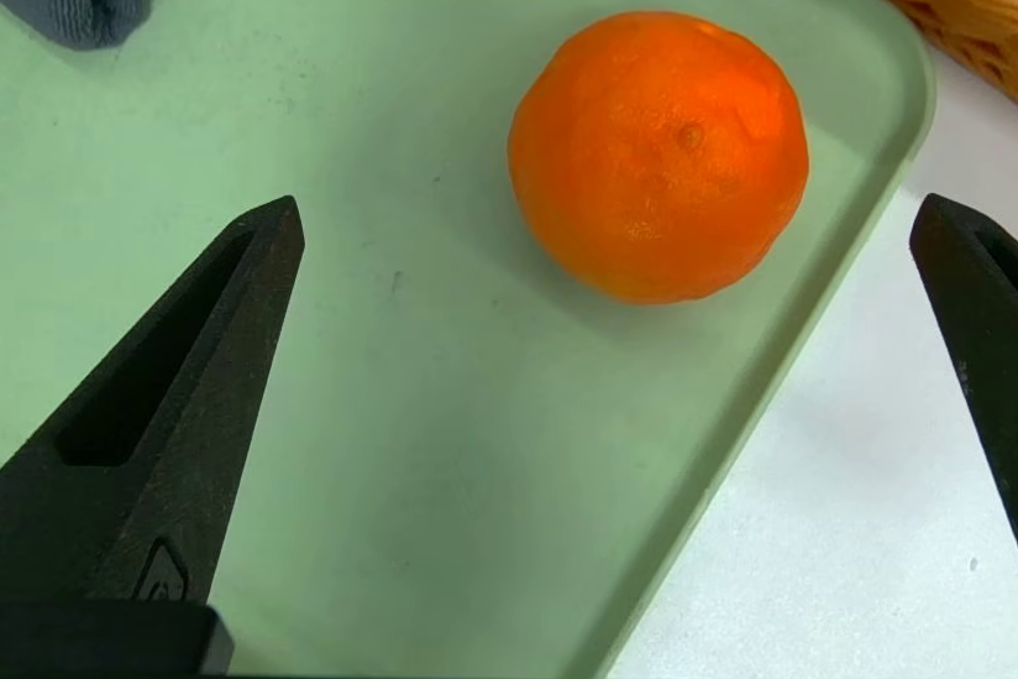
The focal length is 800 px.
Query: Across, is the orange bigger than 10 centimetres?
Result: No.
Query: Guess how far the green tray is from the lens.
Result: 23.1 centimetres.
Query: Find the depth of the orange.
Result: 17.1 centimetres.
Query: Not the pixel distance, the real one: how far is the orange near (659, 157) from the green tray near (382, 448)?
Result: 12.0 centimetres.
